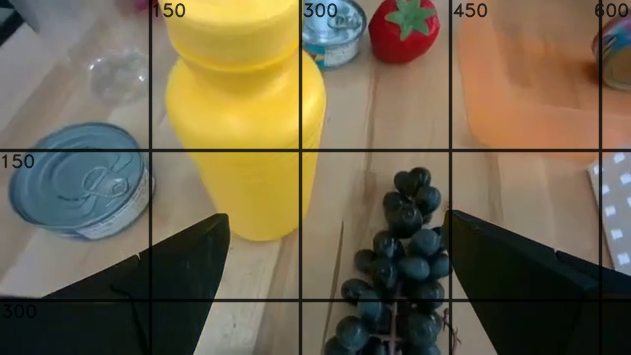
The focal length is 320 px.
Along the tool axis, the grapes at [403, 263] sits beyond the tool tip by seventy-four millimetres.
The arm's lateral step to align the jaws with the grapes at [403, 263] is forty-six millimetres right.
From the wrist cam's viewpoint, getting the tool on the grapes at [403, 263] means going down.
